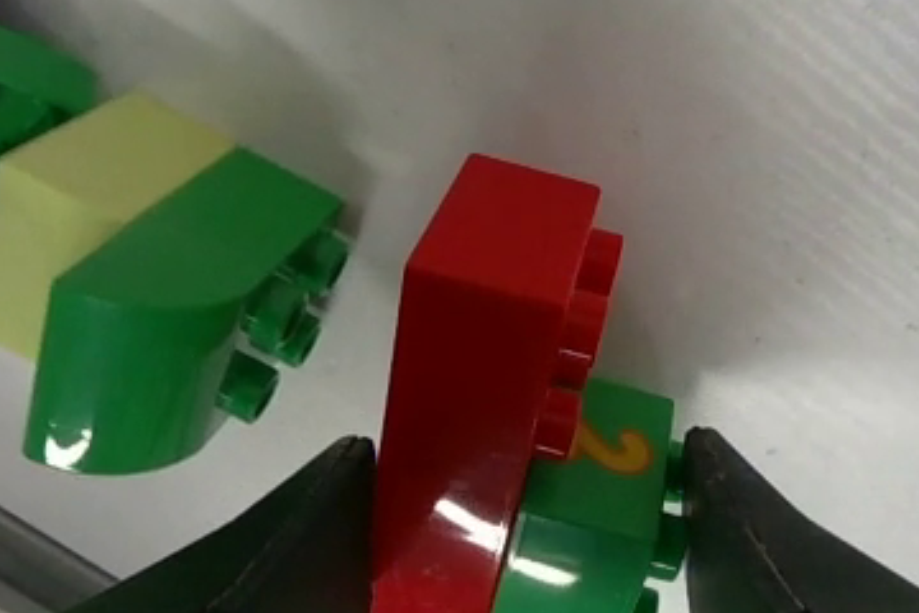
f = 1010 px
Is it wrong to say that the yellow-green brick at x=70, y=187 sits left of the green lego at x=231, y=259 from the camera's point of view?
No.
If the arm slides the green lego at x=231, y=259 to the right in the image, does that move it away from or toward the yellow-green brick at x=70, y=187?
Away from.
